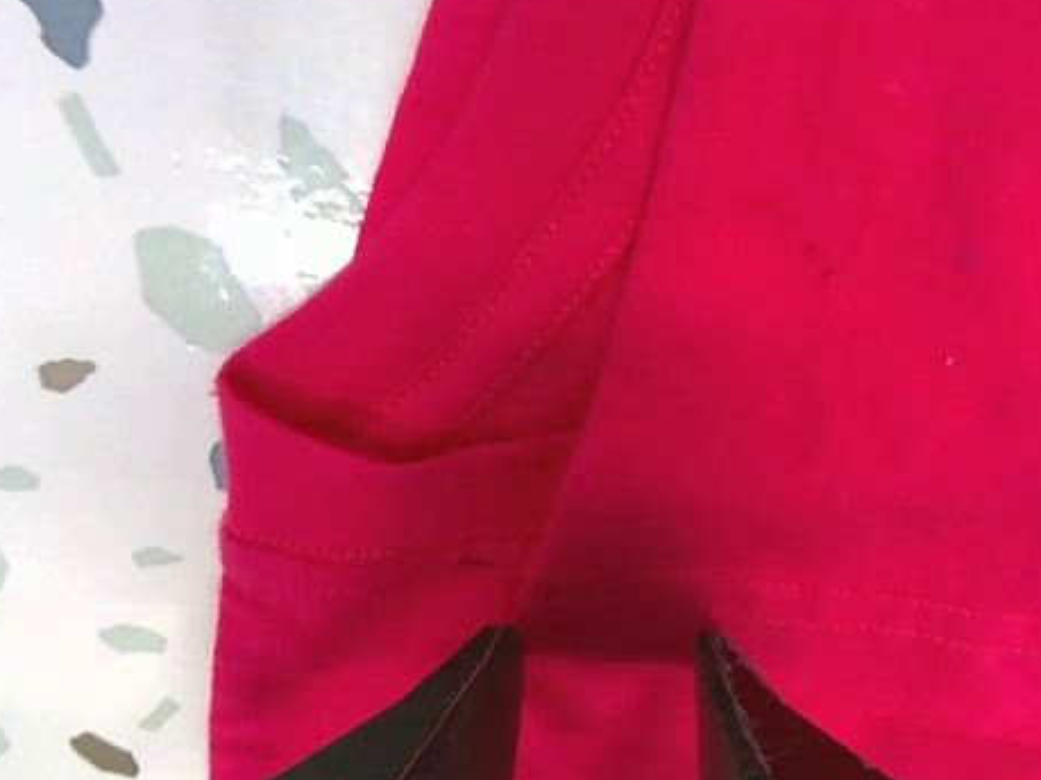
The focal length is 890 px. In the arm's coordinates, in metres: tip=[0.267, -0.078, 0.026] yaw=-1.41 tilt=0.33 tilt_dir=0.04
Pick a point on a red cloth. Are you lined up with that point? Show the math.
Red cloth: at (869, 311)
Where the gripper would land: (605, 626)
Offset right in the picture: about 0.040 m
Offset up in the picture: about 0.054 m
Picture right, in the arm's axes = (cos(yaw), sin(yaw)) = (cos(-1.41), sin(-1.41)) = (0.160, -0.987)
Picture up, in the arm's axes = (-sin(yaw), cos(yaw)) = (0.987, 0.160)
Move = offset right * picture right + offset up * picture up = 0.040 * (0.160, -0.987) + 0.054 * (0.987, 0.160) = (0.060, -0.031) m
Target = tip + move = (0.267, -0.078) + (0.060, -0.031) = (0.327, -0.109) m
Distance to move = sqrt(0.060^2 + (-0.031)^2) = 0.068 m
Lined up (within 0.02 m)? 0.068 >= 0.02, so no
